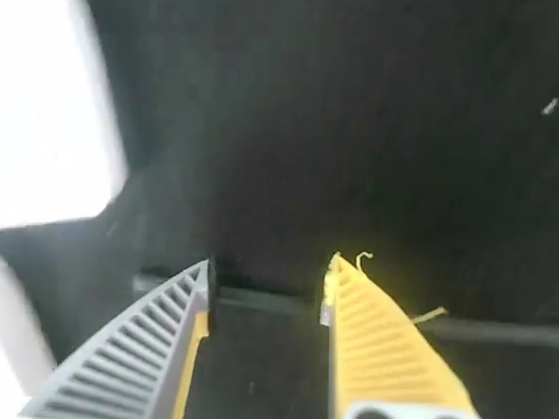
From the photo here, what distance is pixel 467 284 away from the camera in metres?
0.137

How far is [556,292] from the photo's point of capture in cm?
14.1

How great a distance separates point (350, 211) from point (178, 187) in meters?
0.047

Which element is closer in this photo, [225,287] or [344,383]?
[344,383]

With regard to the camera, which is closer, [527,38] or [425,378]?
[425,378]

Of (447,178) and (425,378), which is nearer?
(425,378)

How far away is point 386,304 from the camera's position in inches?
4.27

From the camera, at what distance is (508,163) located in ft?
0.416

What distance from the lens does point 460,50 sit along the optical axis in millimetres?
117

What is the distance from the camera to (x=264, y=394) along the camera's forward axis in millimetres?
145

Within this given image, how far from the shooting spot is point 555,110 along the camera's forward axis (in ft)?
0.405

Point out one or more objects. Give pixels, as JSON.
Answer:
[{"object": "white socket block", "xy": [30, 104]}, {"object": "black cord", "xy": [495, 330]}]

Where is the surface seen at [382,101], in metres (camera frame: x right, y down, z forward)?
(0.026, -0.027, 0.119)

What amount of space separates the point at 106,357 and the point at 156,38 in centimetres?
7.3

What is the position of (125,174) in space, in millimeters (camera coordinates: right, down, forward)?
(-39, -9, 117)

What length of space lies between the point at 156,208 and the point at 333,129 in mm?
51

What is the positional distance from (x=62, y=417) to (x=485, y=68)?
0.119m

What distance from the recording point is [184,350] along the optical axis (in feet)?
0.330
